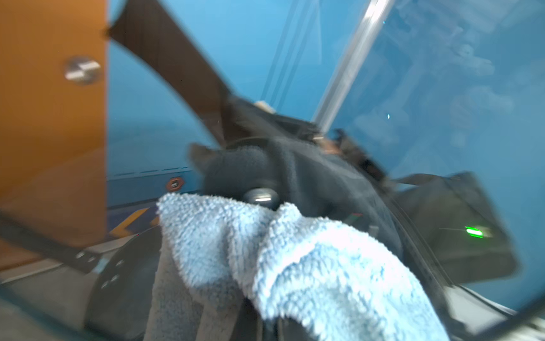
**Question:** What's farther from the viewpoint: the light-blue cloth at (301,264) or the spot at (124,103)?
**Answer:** the spot at (124,103)

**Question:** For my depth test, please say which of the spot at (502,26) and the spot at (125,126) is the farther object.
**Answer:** the spot at (502,26)

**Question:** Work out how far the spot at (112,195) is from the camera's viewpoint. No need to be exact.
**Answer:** 435 mm

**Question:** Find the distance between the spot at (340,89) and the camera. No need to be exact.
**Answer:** 672 mm

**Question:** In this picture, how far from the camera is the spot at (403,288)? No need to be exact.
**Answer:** 74 mm

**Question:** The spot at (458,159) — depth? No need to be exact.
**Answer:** 509 mm

